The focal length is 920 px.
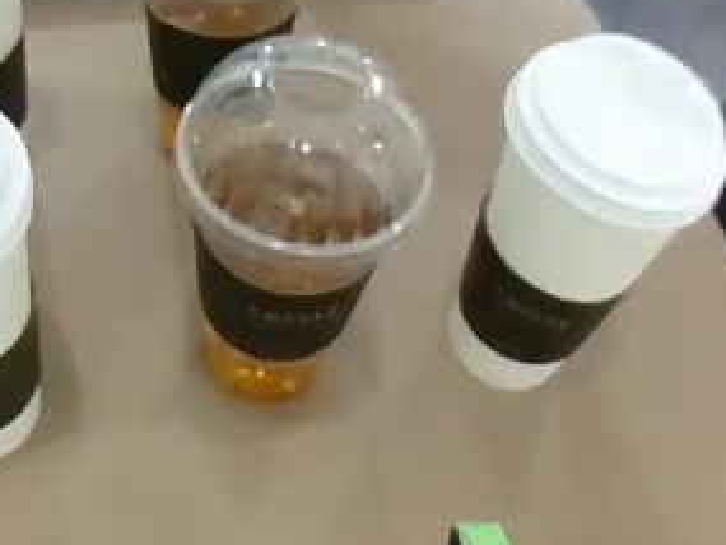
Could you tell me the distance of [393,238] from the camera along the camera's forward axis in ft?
1.02

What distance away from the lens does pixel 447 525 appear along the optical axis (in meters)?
0.41

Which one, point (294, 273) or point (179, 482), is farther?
point (179, 482)

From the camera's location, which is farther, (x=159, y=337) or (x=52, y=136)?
(x=52, y=136)

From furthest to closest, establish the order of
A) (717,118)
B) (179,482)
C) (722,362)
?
(722,362), (179,482), (717,118)

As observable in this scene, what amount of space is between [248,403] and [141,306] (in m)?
0.07

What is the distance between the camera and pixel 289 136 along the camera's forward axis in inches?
11.94

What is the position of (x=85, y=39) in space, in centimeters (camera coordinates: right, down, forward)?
(-17.1, -14.8, 54.8)

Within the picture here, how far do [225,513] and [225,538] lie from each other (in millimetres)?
12

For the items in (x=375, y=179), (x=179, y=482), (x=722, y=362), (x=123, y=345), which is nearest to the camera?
(x=375, y=179)

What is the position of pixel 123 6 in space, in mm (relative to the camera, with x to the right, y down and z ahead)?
(-152, -176, 572)

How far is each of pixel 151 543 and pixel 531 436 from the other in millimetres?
187

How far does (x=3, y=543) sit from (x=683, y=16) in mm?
2258

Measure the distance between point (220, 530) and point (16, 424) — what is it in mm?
100

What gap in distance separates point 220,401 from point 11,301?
0.468 ft

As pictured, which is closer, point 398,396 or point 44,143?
point 398,396

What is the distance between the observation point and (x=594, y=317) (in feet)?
1.29

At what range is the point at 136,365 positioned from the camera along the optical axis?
1.393 feet

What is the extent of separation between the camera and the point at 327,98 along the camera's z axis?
1.000ft

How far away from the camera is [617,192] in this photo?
32.0 cm

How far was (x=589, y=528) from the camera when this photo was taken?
419mm

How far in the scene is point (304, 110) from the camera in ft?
0.99

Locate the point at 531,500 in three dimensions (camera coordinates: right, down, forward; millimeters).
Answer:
(81, 106, 422)
